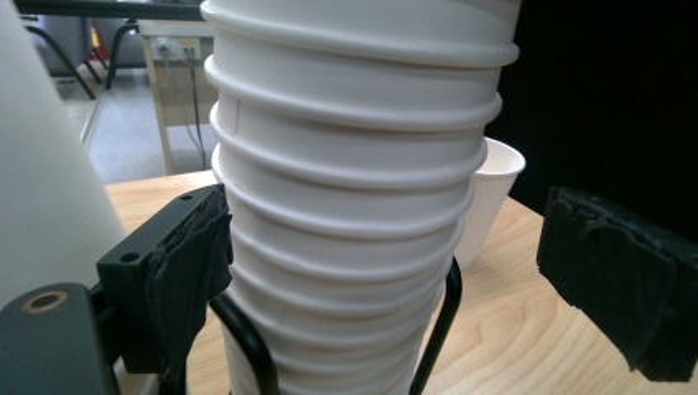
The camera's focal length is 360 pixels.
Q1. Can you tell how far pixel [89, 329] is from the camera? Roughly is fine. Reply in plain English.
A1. About 5 centimetres.

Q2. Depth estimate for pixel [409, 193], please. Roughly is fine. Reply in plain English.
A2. The camera is 9 centimetres from pixel [409, 193].

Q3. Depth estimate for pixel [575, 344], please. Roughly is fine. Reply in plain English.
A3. Close to 27 centimetres.

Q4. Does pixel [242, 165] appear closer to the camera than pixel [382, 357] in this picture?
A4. yes

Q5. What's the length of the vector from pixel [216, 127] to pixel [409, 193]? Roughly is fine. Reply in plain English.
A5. Best guess: 5 centimetres.

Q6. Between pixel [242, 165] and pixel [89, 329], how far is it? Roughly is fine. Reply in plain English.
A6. Somewhere around 4 centimetres.

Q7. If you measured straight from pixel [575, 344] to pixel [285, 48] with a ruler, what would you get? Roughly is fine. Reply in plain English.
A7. Around 31 centimetres, point to point.

